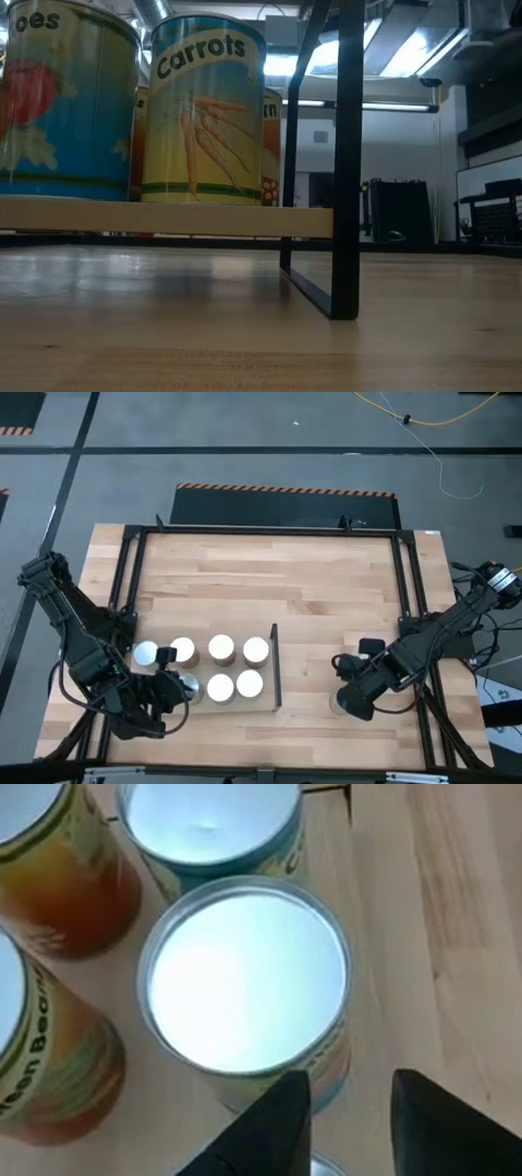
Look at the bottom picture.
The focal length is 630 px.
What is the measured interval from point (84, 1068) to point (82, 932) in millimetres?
73

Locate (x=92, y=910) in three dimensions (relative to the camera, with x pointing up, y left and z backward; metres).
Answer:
(0.031, 0.076, -0.288)

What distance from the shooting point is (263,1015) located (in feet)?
0.642

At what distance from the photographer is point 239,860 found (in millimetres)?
218

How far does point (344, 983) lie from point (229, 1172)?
132mm

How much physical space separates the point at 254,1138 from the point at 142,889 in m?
0.267

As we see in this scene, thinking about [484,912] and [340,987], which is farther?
[484,912]

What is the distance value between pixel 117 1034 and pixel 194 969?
0.105 meters

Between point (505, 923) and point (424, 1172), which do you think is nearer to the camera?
point (424, 1172)

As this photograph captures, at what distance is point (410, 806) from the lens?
1.244ft

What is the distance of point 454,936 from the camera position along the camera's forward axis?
0.345 metres

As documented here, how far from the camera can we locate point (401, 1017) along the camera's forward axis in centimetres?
33.2

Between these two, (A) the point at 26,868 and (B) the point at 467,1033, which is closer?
(A) the point at 26,868

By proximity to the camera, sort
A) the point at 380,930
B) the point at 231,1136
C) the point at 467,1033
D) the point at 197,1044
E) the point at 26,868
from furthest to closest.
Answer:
the point at 380,930
the point at 467,1033
the point at 26,868
the point at 197,1044
the point at 231,1136

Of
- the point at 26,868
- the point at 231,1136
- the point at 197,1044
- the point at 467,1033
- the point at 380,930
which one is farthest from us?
the point at 380,930

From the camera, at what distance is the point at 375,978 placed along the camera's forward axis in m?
0.341

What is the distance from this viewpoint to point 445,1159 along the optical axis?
7.6cm

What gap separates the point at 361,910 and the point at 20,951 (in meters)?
0.202

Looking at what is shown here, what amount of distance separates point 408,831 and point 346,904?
6.2 cm

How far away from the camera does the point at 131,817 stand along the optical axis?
0.747ft

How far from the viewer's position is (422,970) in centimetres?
34.0

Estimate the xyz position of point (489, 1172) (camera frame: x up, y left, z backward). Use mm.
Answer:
(-21, -25, -67)

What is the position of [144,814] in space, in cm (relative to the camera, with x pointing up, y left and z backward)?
(6.0, 4.1, -22.8)
